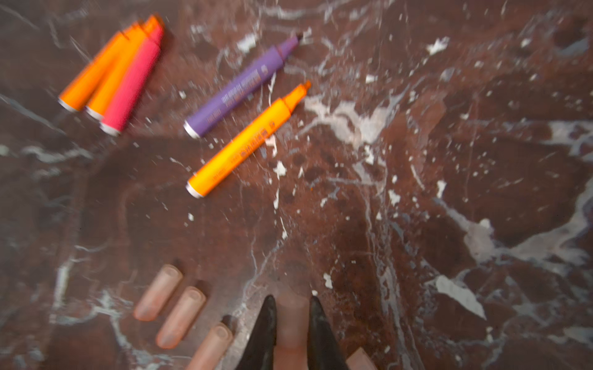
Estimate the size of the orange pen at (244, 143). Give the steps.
Real size ≈ 12.3 cm
Edge pixels: (190, 193), (310, 84)
Size in pixels = √((310 − 190)² + (193 − 84)²) = 162 px
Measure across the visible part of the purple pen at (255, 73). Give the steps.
Real size ≈ 12.4 cm
Edge pixels: (188, 133), (301, 34)
Size in pixels = √((301 − 188)² + (133 − 34)²) = 150 px
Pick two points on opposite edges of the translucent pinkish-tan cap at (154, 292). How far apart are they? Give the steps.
Real size ≈ 1.6 cm
Edge pixels: (148, 288), (167, 300)
Size in pixels = √((167 − 148)² + (300 − 288)²) = 22 px
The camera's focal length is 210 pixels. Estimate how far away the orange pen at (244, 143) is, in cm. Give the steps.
Distance = focal length × real size ÷ size in pixels = 210 × 12.3 ÷ 162 = 15.9 cm
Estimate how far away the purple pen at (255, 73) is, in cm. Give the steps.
Distance = focal length × real size ÷ size in pixels = 210 × 12.4 ÷ 150 = 17.4 cm
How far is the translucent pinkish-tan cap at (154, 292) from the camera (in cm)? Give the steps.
Distance = focal length × real size ÷ size in pixels = 210 × 1.6 ÷ 22 = 15.3 cm
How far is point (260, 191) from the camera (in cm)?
16.3
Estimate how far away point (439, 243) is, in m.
0.127
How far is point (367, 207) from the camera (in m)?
0.141
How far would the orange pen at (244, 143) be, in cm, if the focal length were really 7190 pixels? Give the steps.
Distance = focal length × real size ÷ size in pixels = 7190 × 12.3 ÷ 162 = 545.9 cm
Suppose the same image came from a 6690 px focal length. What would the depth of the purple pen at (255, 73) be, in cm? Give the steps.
Distance = focal length × real size ÷ size in pixels = 6690 × 12.4 ÷ 150 = 553.0 cm
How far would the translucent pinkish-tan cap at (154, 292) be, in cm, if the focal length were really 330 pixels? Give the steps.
Distance = focal length × real size ÷ size in pixels = 330 × 1.6 ÷ 22 = 24.0 cm
